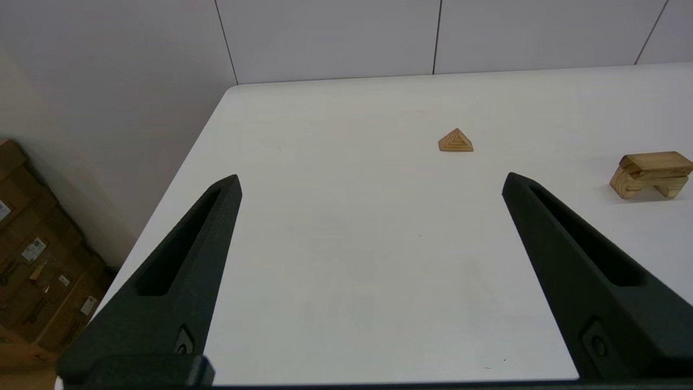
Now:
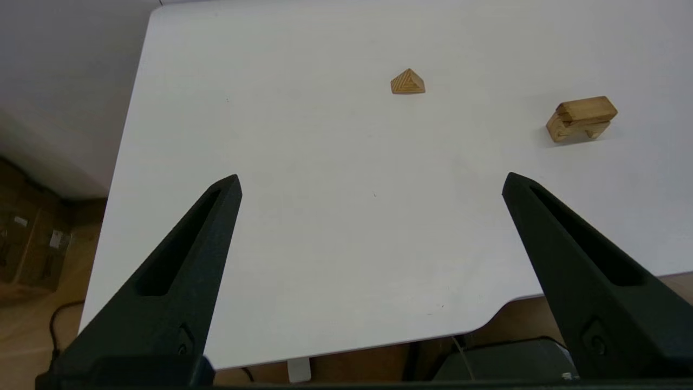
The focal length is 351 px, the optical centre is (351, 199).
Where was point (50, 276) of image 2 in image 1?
[70, 344]
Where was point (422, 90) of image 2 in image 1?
[470, 148]
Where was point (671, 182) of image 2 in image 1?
out of view
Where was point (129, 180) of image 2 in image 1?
[172, 205]
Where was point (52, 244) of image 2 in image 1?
[83, 309]
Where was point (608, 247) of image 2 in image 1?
on the gripper
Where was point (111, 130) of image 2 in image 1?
hidden
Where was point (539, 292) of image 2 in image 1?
hidden
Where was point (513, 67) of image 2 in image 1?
[564, 135]
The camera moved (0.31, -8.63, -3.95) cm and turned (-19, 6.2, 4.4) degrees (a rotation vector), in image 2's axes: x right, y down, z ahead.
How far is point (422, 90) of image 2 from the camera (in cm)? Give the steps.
Match in image 1: (470, 148)
Lens distortion: small
Without the rotation = (470, 148) rotated by (19, -6.2, -4.4) degrees = (431, 13)
Disparity in y = 13 − 90 = -77 px
Pixels from centre = 13 − 199 = -186 px
Depth = (focal length × move down − pixels from centre × move ahead) ÷ disparity = (351 × (-8.63) − (-186) × (-3.95)) ÷ (-77) = (-3029.13 − 734.7) ÷ (-77) = -3763.83 ÷ (-77) = 48.9 cm
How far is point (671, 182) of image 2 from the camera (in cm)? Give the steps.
Match in image 1: out of view, so can't triangulate
Estimated depth ≈ 42.3 cm
